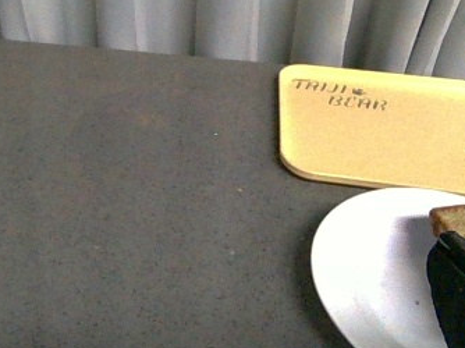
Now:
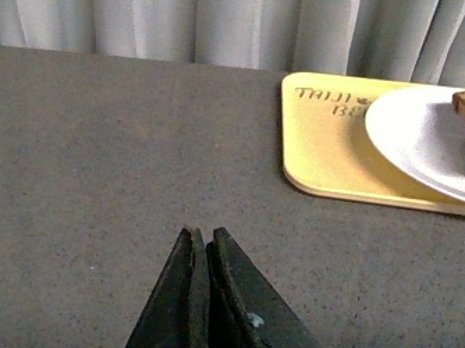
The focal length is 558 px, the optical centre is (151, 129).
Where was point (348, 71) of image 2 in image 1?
[344, 62]
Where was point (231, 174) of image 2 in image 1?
[230, 161]
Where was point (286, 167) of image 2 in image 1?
[282, 154]
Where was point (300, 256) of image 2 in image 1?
[295, 237]
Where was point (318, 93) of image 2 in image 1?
[314, 85]
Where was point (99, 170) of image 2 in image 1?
[102, 157]
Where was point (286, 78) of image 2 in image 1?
[283, 70]
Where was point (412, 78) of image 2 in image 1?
[406, 71]
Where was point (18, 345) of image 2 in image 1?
[26, 318]
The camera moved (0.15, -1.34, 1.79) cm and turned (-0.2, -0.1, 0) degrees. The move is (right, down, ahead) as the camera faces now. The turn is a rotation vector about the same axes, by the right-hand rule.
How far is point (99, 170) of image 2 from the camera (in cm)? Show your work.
Match in image 1: (102, 157)
Lens distortion: small
With the camera's turn undone = (102, 157) rotated by (0.2, 0.1, 0) degrees = (103, 155)
Shift in y = 155 - 170 = -15 px
Pixels from centre = 155 - 129 = 26 px
Depth = (focal length * move down - pixels from centre * move ahead) / shift = (558 * (-1.34) - 26 * 1.79) / (-15) = (-747.72 - 46.54) / (-15) = -794.26 / (-15) = 53.0 cm
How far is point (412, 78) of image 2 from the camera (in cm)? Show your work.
Match in image 1: (406, 71)
Lens distortion: small
With the camera's turn undone = (406, 71) rotated by (0.2, 0.1, 0) degrees = (407, 69)
Shift in y = 69 - 78 = -9 px, too small to triangulate
Estimated depth ~ 68.4 cm
